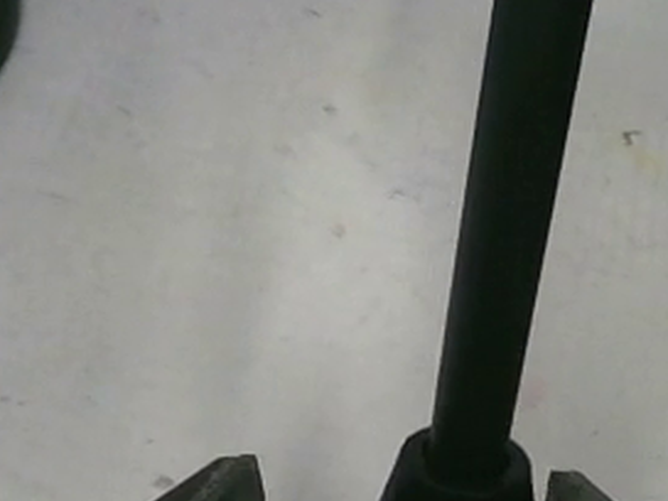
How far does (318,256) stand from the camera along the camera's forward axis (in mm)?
305

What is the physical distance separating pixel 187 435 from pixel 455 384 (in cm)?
16.8

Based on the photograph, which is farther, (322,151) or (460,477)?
(322,151)

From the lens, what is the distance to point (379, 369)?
11.45 inches

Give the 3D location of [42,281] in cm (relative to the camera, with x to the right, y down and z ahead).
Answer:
(-8.6, 1.0, 29.8)

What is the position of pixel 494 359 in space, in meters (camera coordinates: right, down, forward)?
(0.021, 0.014, 0.124)

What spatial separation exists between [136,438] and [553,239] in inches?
5.68

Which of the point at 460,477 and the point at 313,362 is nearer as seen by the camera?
the point at 460,477

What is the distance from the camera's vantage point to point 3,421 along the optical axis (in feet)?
0.917

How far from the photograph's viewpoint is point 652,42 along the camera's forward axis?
347mm

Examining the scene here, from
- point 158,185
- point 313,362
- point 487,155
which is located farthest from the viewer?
point 158,185

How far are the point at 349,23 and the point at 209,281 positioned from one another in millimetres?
105

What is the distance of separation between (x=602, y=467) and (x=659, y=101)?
133 mm

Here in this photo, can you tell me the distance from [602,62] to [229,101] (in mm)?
130

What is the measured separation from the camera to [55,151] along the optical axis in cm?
31.6

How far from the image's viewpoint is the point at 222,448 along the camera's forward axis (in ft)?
0.915

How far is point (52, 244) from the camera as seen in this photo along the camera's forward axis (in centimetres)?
30.3

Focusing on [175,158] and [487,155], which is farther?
[175,158]

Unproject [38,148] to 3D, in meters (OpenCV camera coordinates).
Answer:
(-0.091, -0.031, 0.316)

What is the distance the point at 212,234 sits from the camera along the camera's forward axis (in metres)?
0.307

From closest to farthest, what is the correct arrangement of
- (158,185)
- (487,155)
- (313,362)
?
(487,155) < (313,362) < (158,185)

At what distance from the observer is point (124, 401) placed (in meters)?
0.283

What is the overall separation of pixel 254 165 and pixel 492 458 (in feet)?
0.663
